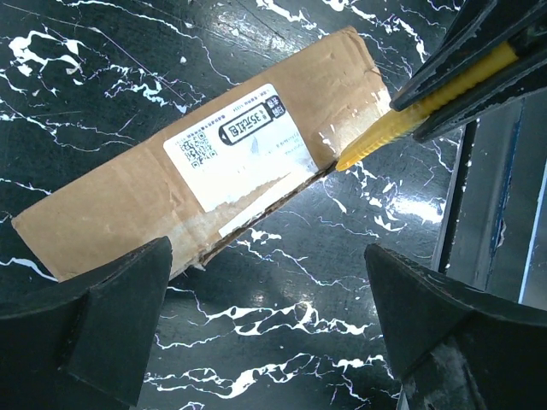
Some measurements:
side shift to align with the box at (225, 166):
left: 27 mm
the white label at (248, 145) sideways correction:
left: 14 mm
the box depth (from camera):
194 mm
